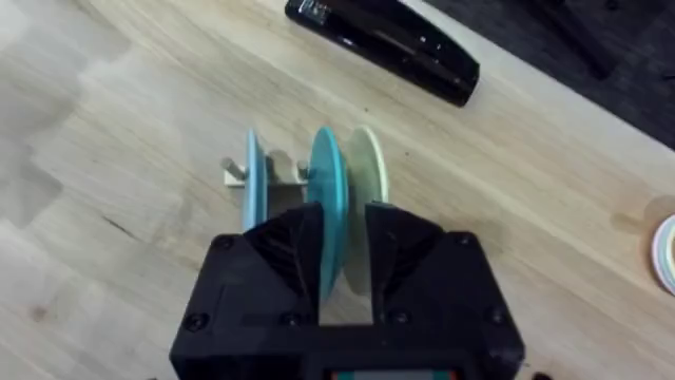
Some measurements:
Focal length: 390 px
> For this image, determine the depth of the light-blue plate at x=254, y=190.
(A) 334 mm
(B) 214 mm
B
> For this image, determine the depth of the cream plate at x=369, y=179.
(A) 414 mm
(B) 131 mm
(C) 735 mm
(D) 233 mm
D
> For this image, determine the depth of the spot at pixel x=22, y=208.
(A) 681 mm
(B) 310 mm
B
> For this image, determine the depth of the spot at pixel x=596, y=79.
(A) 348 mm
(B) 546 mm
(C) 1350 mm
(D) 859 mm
C
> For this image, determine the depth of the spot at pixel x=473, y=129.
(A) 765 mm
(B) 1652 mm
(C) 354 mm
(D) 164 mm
C
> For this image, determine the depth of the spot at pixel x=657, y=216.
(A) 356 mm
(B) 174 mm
A
